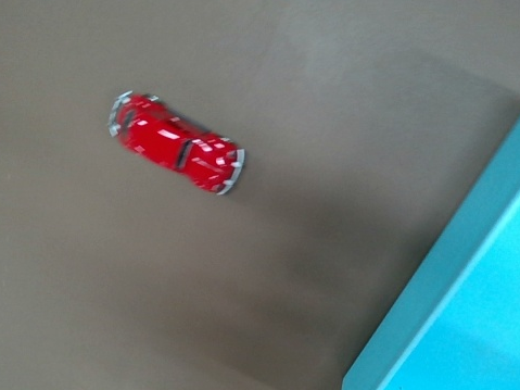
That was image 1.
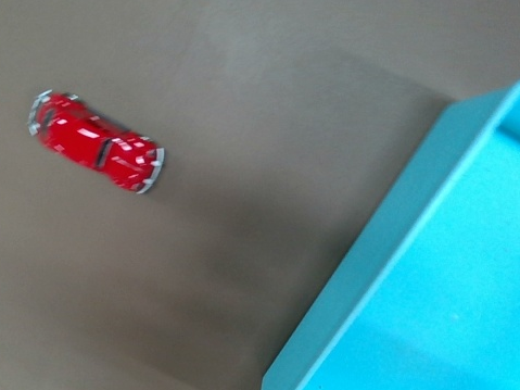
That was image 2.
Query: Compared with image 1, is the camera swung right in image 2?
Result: yes
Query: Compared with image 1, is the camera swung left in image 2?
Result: no
